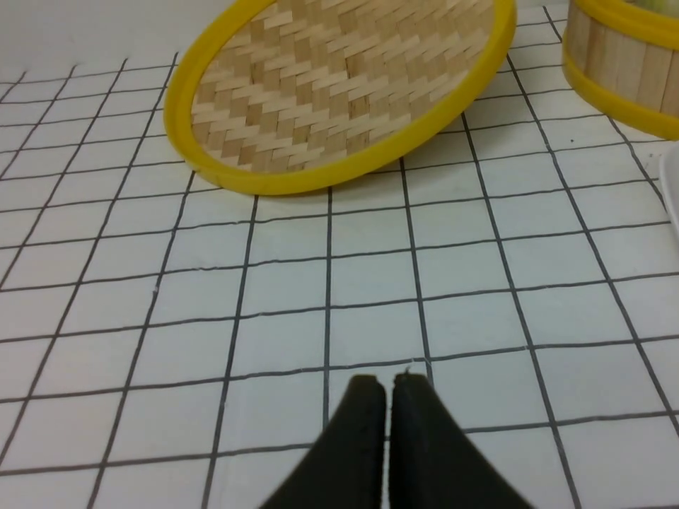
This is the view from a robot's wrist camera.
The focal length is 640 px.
Between the lid located at column 343, row 92 and the basket located at column 668, row 85, the distance is 21.4 cm.
The z-distance from the camera to the lid located at column 343, row 92 is 46.2 cm.
The basket located at column 668, row 85 sits deeper in the scene than point column 494, row 374, by 10.2 cm.
The camera is separated from point column 269, row 375 by 29.9 cm.
In the real scene, point column 165, row 275 and point column 370, row 115 are separated by 16.8 cm, point to point.
Going straight from point column 510, row 369 to point column 494, row 374 covers 0.8 cm.
The distance from the camera to point column 354, row 139 is 40.4 cm.
